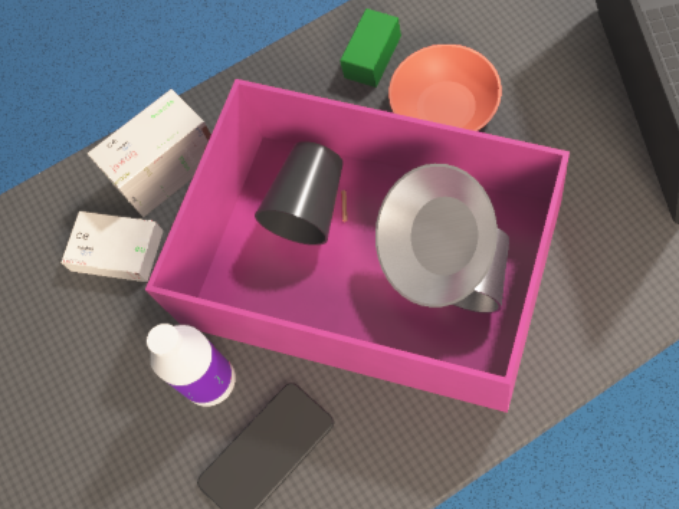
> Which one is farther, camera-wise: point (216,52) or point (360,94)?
Point (216,52).
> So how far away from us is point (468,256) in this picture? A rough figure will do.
Approx. 0.93 m.
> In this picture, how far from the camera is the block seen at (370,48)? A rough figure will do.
Approx. 1.11 m.
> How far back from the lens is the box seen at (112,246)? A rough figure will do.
Approx. 1.07 m.
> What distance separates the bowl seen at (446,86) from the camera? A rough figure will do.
Approx. 1.11 m.
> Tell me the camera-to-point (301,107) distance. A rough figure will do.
Approx. 1.02 m.
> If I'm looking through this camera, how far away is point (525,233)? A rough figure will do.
Approx. 1.02 m.
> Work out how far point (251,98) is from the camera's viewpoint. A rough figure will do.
Approx. 1.04 m.
